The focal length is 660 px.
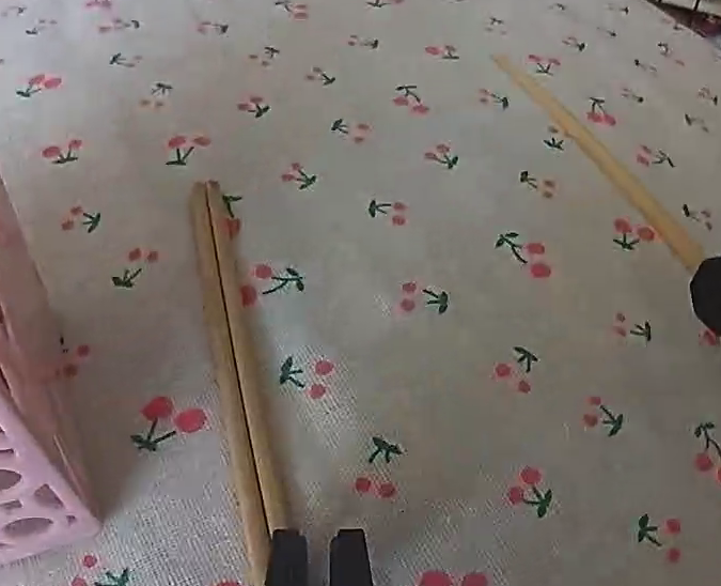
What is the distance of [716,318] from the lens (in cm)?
14.5

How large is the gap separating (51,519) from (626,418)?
0.448 feet

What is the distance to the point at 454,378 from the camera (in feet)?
0.520

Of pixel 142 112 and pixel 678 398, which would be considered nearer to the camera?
pixel 678 398

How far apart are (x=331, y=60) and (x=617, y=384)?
157mm

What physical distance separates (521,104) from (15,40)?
0.685 feet

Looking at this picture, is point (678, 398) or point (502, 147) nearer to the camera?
point (678, 398)

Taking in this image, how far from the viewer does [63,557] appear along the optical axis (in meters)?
0.121

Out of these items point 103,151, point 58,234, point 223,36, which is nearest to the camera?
point 58,234

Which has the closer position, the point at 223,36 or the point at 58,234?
the point at 58,234

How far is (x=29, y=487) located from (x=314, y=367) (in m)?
0.075

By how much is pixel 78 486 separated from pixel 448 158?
150 mm

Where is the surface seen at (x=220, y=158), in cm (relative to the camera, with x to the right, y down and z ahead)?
(-4.3, -4.3, 20.1)

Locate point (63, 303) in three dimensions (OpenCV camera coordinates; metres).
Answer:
(-0.079, 0.001, 0.162)

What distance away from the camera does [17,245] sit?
12.8 cm

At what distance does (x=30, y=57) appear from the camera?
23.1cm

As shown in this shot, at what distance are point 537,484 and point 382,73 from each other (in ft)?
0.531

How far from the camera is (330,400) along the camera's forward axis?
151mm

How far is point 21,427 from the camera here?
0.087 meters

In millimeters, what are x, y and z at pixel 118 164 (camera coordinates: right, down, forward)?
(-76, -43, 196)

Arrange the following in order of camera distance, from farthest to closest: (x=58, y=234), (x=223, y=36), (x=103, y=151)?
1. (x=223, y=36)
2. (x=103, y=151)
3. (x=58, y=234)

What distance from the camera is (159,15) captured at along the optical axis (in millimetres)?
254

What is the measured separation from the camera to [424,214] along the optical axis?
0.634 ft
